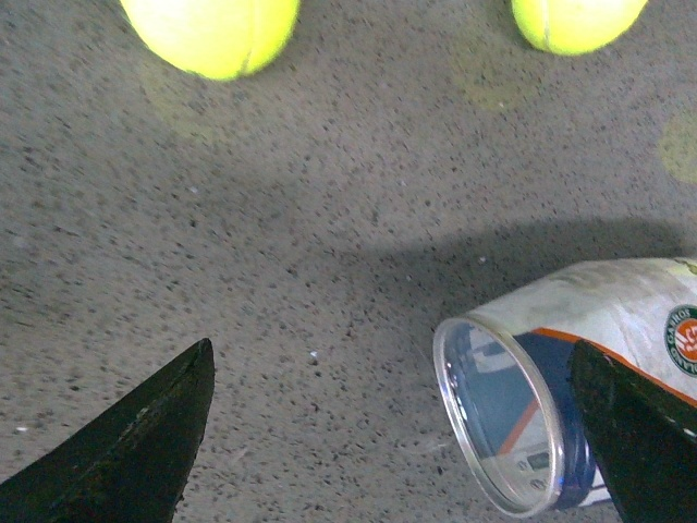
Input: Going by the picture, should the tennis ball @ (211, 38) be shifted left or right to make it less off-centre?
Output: right
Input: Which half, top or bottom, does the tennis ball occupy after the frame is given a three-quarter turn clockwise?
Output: bottom
